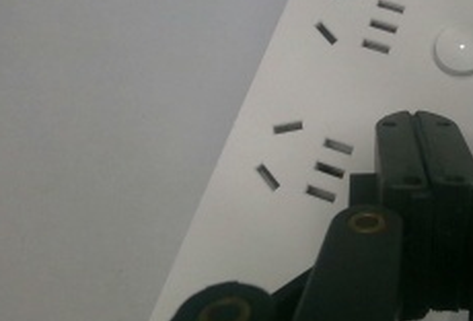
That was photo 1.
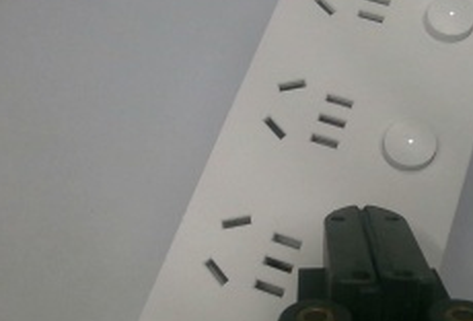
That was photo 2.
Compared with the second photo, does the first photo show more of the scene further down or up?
down
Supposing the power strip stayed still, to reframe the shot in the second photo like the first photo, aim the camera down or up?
down
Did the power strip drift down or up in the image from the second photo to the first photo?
up
